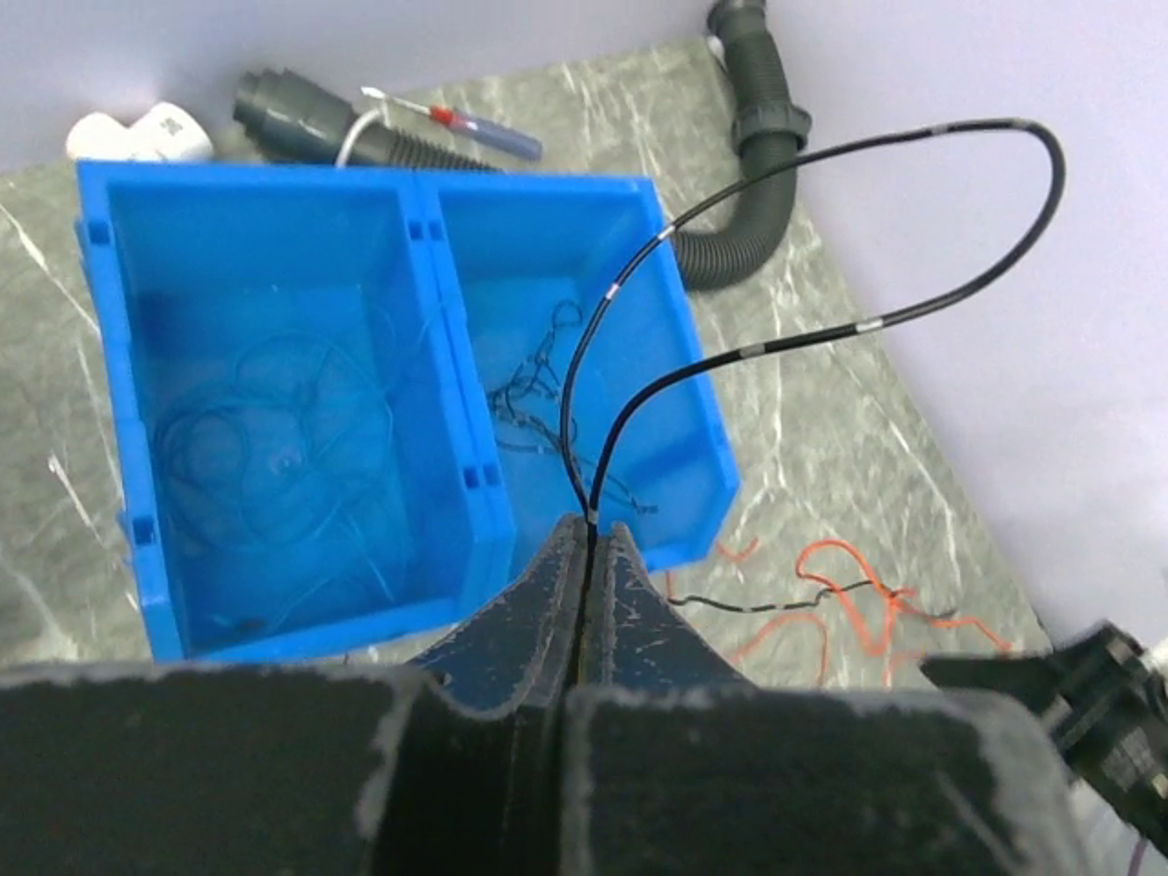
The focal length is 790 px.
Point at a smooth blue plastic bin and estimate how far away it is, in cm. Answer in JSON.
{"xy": [318, 524], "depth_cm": 45.3}
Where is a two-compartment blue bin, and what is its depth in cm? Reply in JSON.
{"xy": [345, 309], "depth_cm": 49.4}
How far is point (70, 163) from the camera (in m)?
0.449
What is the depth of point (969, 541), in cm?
70.2
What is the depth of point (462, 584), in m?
0.407
